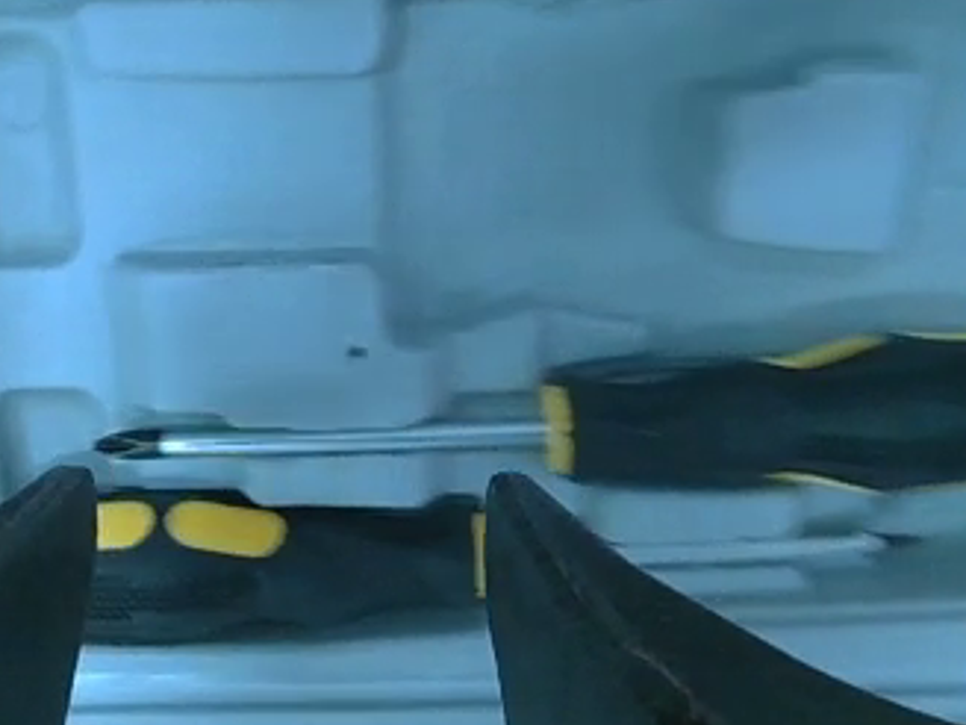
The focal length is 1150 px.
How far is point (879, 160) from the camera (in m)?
0.166
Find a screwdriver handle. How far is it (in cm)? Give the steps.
Pixel: (911, 408)
Opposite edges: (820, 349), (830, 484)
Size in the image = sqrt((830 - 820)**2 + (484 - 349)**2) = 135 px
True size ~ 2.1 cm
Distance = focal length * true size / size in the image = 1150 * 2.1 / 135 = 17.9 cm
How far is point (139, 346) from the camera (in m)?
0.184
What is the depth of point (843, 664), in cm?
19.3
